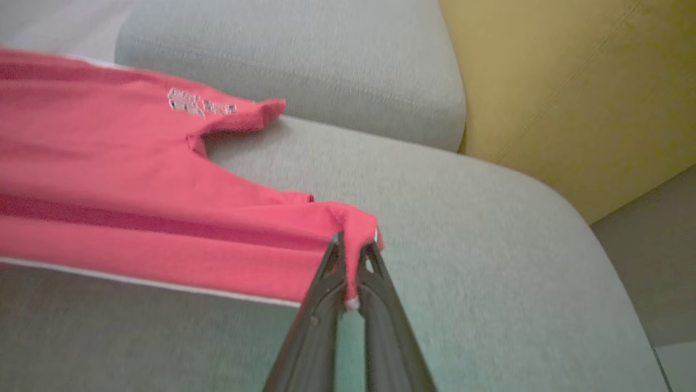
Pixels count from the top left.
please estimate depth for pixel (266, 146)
0.229 metres
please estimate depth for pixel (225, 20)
0.369 metres
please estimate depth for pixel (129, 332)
0.130 metres
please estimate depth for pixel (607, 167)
0.396 metres
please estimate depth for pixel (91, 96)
0.198 metres
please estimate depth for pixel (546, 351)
0.183 metres
